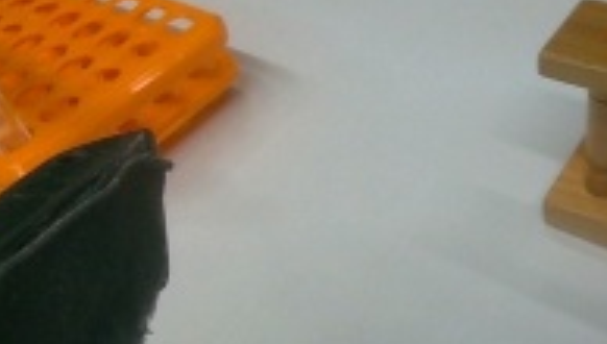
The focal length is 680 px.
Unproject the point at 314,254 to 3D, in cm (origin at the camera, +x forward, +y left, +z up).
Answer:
(28.2, -0.6, -3.3)

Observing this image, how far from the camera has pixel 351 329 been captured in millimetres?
252

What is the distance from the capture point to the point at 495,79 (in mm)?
324

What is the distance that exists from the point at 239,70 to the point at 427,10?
11.1 cm

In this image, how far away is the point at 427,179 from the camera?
0.292 m

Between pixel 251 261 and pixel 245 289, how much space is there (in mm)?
13

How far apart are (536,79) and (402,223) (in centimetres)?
10.4

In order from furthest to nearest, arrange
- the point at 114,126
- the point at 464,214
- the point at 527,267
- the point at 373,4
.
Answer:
the point at 373,4 > the point at 114,126 > the point at 464,214 > the point at 527,267

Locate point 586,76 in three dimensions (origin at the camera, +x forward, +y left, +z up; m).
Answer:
(0.191, -0.084, 0.028)

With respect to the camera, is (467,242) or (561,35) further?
(467,242)

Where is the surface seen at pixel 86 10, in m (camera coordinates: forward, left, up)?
(0.380, 0.113, 0.086)

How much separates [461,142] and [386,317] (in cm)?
9.2

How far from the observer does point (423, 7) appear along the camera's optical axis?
0.384 metres

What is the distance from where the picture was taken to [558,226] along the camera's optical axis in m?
0.252

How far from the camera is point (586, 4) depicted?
0.210 m

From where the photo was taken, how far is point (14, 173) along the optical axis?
0.295 m

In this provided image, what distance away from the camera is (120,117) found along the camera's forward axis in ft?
1.035

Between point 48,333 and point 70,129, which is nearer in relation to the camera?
point 48,333

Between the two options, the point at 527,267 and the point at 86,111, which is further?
the point at 86,111

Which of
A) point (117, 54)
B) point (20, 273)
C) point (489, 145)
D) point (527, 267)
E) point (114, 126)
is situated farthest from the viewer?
point (117, 54)

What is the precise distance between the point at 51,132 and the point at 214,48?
82 mm

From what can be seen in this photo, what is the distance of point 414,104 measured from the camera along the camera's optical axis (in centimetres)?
32.8

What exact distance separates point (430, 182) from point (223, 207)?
0.093 m
